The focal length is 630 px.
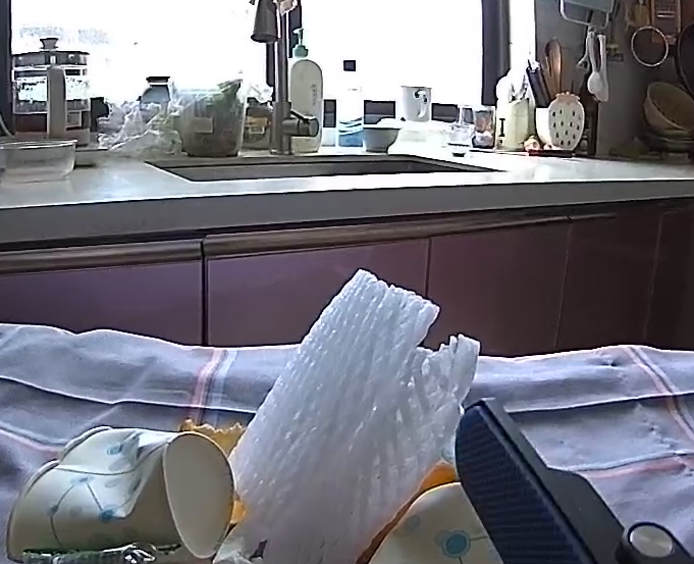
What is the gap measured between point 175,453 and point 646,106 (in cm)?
214.5

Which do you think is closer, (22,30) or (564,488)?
(564,488)

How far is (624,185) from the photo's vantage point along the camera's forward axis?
1.16 m

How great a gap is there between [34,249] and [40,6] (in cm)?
82.0

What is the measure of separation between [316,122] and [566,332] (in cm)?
68.2

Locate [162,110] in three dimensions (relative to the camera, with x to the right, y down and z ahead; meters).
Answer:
(-0.367, -0.348, 1.192)

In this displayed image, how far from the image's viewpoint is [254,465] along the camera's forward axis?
0.869ft

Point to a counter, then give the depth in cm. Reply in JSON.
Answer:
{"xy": [93, 197], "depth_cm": 69.0}

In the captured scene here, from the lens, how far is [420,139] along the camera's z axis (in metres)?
1.51

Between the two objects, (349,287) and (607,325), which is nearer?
(349,287)

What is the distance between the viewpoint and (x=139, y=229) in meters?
0.69

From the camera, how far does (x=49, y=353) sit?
41.2cm

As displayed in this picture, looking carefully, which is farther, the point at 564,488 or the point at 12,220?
the point at 12,220

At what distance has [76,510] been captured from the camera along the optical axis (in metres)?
0.22

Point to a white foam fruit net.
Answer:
(348, 431)

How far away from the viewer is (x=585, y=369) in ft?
1.50

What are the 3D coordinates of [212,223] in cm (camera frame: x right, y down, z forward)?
(-16.2, -7.0, 73.9)

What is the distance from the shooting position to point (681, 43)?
183.1 centimetres

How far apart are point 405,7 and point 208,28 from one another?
0.60 metres
